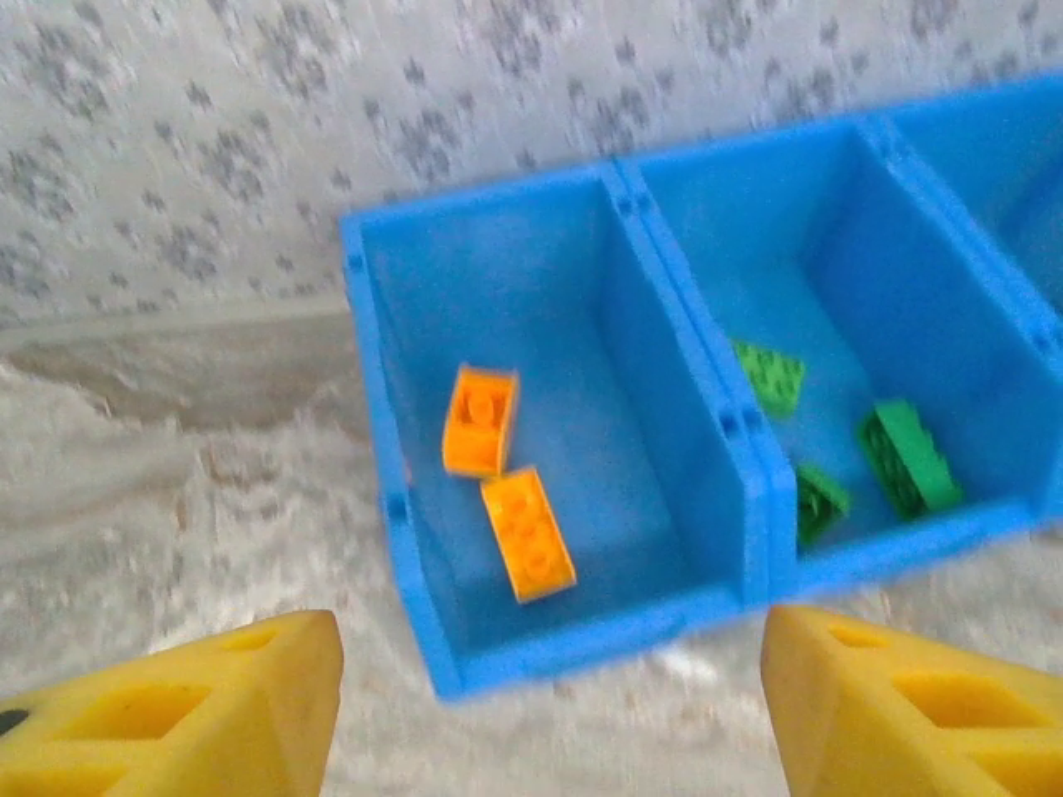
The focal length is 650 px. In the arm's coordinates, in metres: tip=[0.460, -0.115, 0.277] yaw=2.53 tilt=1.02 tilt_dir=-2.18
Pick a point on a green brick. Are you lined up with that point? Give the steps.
Green brick: pixel (824, 502)
Spot straight below the gripper: (553, 763)
Offset right in the image ≈ 0.146 m
Offset up in the image ≈ 0.121 m
Image right, in the arm's axes = (cos(yaw), sin(yaw)) = (cos(2.53), sin(2.53)) = (-0.819, 0.574)
Image up, in the arm's axes = (-sin(yaw), cos(yaw)) = (-0.574, -0.819)
Move = offset right · image right + offset up · image up = 0.146 · (-0.819, 0.574) + 0.121 · (-0.574, -0.819) = (-0.189, -0.015) m
New position = tip + move = (0.460, -0.115) + (-0.189, -0.015) = (0.271, -0.130) m
Length of the move = √((-0.189)² + (-0.015)²) = 0.190 m
Lined up (within 0.02 m)? 0.190 ≥ 0.02, so no
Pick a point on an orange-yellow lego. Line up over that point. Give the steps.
Orange-yellow lego: pixel (537, 560)
Spot straight below the gripper: (553, 763)
Offset right in the image ≈ -0.008 m
Offset up in the image ≈ 0.091 m
Image right, in the arm's axes = (cos(yaw), sin(yaw)) = (cos(2.53), sin(2.53)) = (-0.819, 0.574)
Image up, in the arm's axes = (-sin(yaw), cos(yaw)) = (-0.574, -0.819)
Move = offset right · image right + offset up · image up = -0.008 · (-0.819, 0.574) + 0.091 · (-0.574, -0.819) = (-0.046, -0.079) m
New position = tip + move = (0.460, -0.115) + (-0.046, -0.079) = (0.414, -0.194) m
Length of the move = √((-0.046)² + (-0.079)²) = 0.091 m
Lined up already (within 0.02 m)? 0.091 ≥ 0.02, so no
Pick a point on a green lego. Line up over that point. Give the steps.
Green lego: pixel (914, 474)
Spot straight below the gripper: (553, 763)
Offset right in the image ≈ 0.192 m
Offset up in the image ≈ 0.131 m
Image right, in the arm's axes = (cos(yaw), sin(yaw)) = (cos(2.53), sin(2.53)) = (-0.819, 0.574)
Image up, in the arm's axes = (-sin(yaw), cos(yaw)) = (-0.574, -0.819)
Move = offset right · image right + offset up · image up = 0.192 · (-0.819, 0.574) + 0.131 · (-0.574, -0.819) = (-0.232, 0.003) m
New position = tip + move = (0.460, -0.115) + (-0.232, 0.003) = (0.228, -0.112) m
Length of the move = √((-0.232)² + 0.003²) = 0.232 m
Lined up already (within 0.02 m)? 0.232 ≥ 0.02, so no
